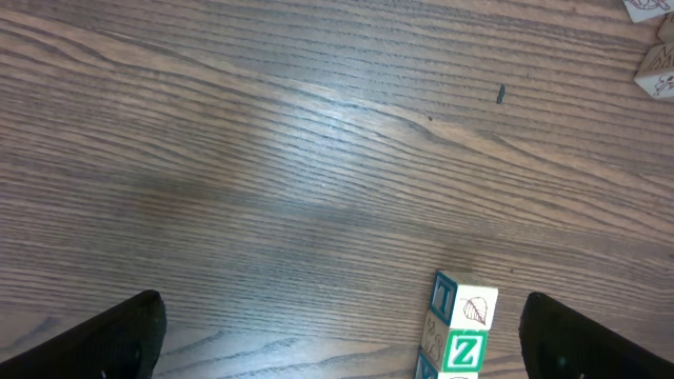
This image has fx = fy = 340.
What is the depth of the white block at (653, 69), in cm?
25.2
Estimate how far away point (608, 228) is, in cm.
27.8
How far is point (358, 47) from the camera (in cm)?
21.5
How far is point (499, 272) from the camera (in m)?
0.26
